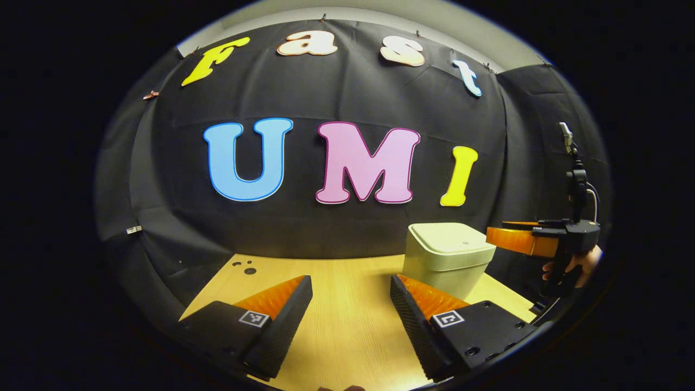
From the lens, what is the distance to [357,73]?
0.435m

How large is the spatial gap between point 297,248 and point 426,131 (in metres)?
0.690

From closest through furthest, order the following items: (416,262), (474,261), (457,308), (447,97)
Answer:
1. (457,308)
2. (474,261)
3. (416,262)
4. (447,97)

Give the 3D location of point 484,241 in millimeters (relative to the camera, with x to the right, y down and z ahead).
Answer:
(316, 108, 304)

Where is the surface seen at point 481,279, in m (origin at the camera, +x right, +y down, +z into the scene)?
(0.537, 0.361, 0.475)

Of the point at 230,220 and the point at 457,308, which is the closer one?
the point at 457,308

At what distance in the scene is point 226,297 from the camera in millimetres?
392

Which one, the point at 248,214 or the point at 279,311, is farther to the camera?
the point at 248,214

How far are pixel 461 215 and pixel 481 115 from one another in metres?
0.544

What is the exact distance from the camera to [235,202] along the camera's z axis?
51.5 centimetres

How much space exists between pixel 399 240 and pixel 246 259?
68.9 cm

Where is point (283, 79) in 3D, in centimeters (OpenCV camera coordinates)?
(-21.5, -45.4, 40.5)

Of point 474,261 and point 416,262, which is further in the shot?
point 416,262

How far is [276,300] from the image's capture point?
9.4 cm

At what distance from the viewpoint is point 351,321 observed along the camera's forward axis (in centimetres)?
38.0

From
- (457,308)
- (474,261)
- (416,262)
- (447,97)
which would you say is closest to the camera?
(457,308)

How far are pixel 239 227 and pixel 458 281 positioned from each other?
72.6 centimetres

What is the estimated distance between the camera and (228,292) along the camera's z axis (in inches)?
16.50

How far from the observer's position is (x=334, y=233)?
63.0 centimetres

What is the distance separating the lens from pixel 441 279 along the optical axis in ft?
0.985

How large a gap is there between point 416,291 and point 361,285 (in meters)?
0.513

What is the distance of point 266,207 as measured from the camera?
0.545 meters

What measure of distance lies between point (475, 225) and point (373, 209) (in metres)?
0.567
